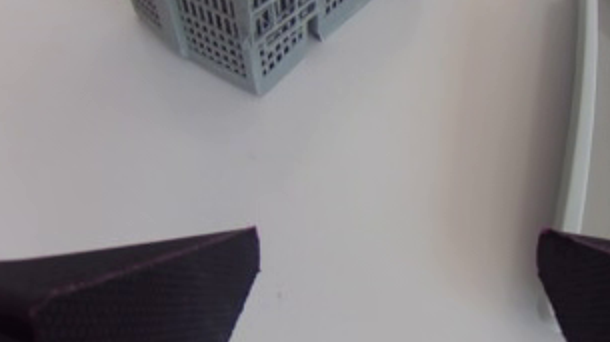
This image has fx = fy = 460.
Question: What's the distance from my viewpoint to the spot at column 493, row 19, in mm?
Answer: 317 millimetres.

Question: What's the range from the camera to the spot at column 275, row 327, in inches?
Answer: 8.5 inches.

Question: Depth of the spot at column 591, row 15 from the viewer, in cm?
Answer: 24.6 centimetres.

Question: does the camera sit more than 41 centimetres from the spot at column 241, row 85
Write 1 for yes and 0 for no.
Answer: 0

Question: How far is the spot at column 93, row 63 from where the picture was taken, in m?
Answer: 0.307 metres.

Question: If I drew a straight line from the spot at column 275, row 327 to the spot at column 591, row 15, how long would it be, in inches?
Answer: 10.8 inches.

